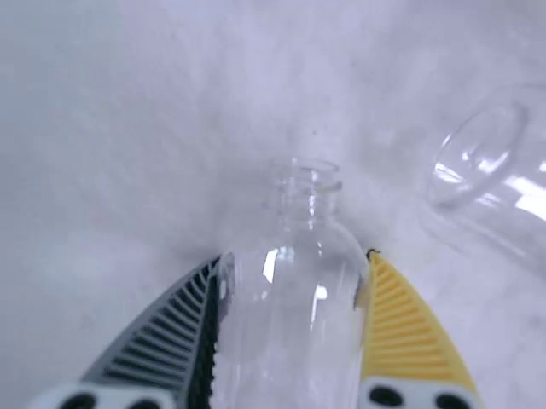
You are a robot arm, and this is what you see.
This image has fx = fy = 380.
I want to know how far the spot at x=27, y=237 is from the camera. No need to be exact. 5 inches
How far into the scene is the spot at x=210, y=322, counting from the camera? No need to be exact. 4 inches
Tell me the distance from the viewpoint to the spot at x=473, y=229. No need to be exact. 5 inches
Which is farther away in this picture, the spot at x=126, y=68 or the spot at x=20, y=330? the spot at x=20, y=330
